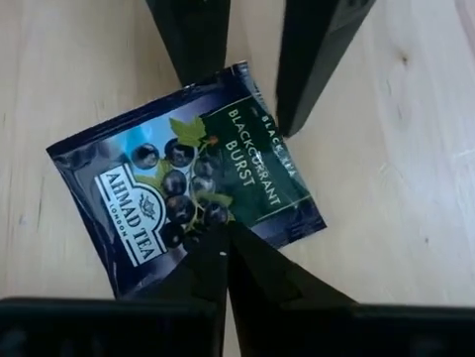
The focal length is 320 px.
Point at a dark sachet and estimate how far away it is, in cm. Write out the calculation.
Pixel: (182, 168)
Endpoints: (88, 230), (283, 143)
Apparent size = √((283 - 88)² + (230 - 143)²) = 214 px
Actual size ≈ 7.8 cm
Depth = focal length · actual size / apparent size = 320 · 7.8 / 214 = 11.7 cm
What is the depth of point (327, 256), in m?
0.113
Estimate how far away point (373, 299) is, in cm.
11.0
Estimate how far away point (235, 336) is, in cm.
10.7
